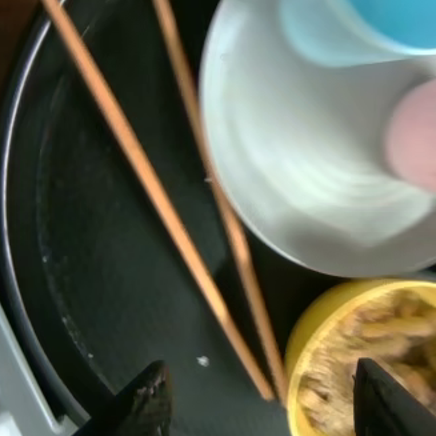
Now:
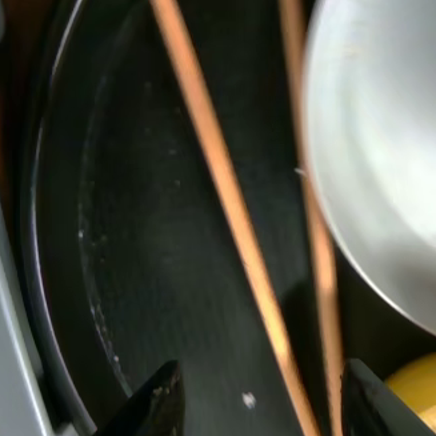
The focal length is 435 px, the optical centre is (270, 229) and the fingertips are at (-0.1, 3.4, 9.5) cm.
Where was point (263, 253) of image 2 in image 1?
[193, 244]
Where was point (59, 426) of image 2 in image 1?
[58, 417]
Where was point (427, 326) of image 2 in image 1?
[319, 269]
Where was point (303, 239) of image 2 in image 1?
[219, 228]
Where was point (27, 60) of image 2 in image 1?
out of view
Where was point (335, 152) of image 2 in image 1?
[231, 161]
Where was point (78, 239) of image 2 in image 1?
[43, 263]
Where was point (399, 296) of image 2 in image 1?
[296, 253]
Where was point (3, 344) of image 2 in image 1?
[8, 353]
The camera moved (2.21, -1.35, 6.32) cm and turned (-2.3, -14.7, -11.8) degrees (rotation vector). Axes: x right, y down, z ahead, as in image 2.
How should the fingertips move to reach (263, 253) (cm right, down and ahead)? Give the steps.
In image 1: (193, 244)
Lens distortion: small
Corrected for the turn = (193, 244) rotated by (2.3, 14.7, 11.8) degrees = (305, 222)
Parallax in x = 305 − 263 = 42 px
Pixels from centre = 305 − 270 = 35 px
Depth = (focal length × move right − pixels from centre × move ahead) ÷ parallax = (435 × 2.21 − 35 × 6.32) ÷ 42 = (961.35 − 221.2) ÷ 42 = 740.15 ÷ 42 = 17.6 cm
Right of the camera = (x − centre x) × depth ÷ focal length = (263 − 270) × 17.6 ÷ 435 = -0.3 cm
Down from the camera = (y − centre y) × depth ÷ focal length = (253 − 229) × 17.6 ÷ 435 = 1.0 cm
From the fingertips = (right, down, depth) − fingertips = (-0.3, 1.0, 17.6) − (-0.1, 3.4, 9.5) = (-0.2, -2.4, 8.1) cm
Between the fingers? no
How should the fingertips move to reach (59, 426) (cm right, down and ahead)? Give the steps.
In image 1: (58, 417)
Lens distortion: small
Corrected for the turn = (58, 417) rotated by (2.3, 14.7, 11.8) degrees = (157, 349)
Parallax in x = 157 − 59 = 98 px
Pixels from centre = 157 − 270 = -113 px
Depth = (focal length × move right − pixels from centre × move ahead) ÷ parallax = (435 × 2.21 − (-113) × 6.32) ÷ 98 = (961.35 − (-714.16)) ÷ 98 = 1675.51 ÷ 98 = 17.1 cm
Right of the camera = (x − centre x) × depth ÷ focal length = (59 − 270) × 17.1 ÷ 435 = -8.3 cm
Down from the camera = (y − centre y) × depth ÷ focal length = (426 − 229) × 17.1 ÷ 435 = 7.7 cm
From the fingertips = (right, down, depth) − fingertips = (-8.3, 7.7, 17.1) − (-0.1, 3.4, 9.5) = (-8.2, 4.3, 7.6) cm
Between the fingers? no
